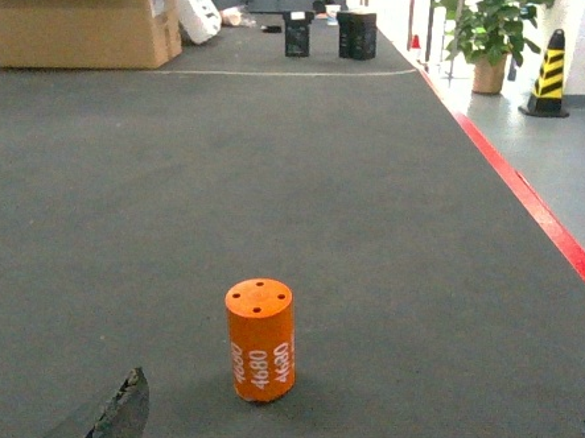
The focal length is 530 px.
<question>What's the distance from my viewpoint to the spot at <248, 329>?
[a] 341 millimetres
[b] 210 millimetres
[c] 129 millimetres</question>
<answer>[a]</answer>
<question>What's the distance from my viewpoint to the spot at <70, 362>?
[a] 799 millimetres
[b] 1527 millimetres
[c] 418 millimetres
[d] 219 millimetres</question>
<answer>[c]</answer>
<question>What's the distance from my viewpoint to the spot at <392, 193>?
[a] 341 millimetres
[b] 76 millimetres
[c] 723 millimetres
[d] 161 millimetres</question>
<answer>[c]</answer>
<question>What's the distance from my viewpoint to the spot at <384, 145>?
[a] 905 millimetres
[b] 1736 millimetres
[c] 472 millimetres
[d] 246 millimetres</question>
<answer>[a]</answer>
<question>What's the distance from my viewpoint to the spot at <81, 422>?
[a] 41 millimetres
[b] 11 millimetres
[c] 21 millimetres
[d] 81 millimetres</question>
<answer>[d]</answer>
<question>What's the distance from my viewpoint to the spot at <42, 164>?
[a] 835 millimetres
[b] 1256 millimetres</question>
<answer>[a]</answer>
